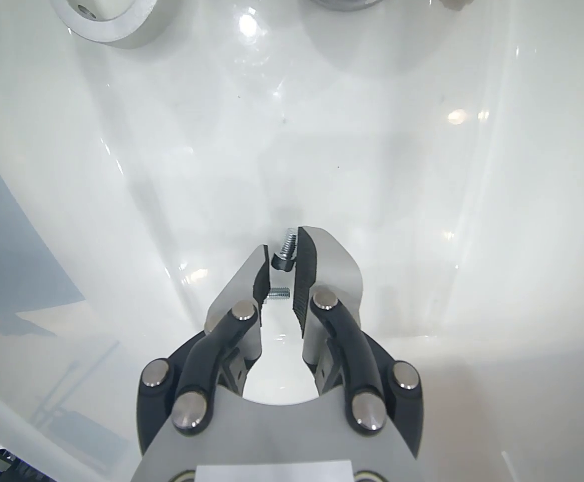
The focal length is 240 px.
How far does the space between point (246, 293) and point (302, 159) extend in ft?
0.21

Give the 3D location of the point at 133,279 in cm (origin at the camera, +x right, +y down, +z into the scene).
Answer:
(-10.7, 2.7, 15.8)

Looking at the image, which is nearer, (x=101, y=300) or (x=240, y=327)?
(x=240, y=327)

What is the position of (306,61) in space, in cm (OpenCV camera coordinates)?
(0.5, -7.1, 9.0)

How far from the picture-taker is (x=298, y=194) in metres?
0.12

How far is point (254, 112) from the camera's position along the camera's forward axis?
101mm

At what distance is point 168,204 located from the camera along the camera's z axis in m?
0.13

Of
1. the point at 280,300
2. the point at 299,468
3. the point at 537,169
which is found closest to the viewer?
the point at 299,468

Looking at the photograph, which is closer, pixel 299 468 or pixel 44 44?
pixel 299 468

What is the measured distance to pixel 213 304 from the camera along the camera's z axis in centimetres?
9.0

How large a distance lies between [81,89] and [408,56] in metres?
0.14

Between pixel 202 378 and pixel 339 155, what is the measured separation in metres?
0.10

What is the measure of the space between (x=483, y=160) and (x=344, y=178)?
6.2 centimetres

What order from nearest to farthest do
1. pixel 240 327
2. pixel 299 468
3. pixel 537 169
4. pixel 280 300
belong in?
pixel 299 468
pixel 240 327
pixel 537 169
pixel 280 300

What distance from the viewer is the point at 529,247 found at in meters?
0.12

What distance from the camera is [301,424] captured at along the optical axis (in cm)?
5.4

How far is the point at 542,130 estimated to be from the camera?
0.301 ft

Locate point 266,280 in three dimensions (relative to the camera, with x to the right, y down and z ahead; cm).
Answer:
(-1.2, 1.9, 11.0)

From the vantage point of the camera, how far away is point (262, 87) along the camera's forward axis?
0.10 m

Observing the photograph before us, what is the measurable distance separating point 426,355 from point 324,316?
5.10 inches

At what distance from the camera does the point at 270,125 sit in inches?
4.05

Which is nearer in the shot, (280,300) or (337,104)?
(337,104)

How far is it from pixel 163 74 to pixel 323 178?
0.273 ft
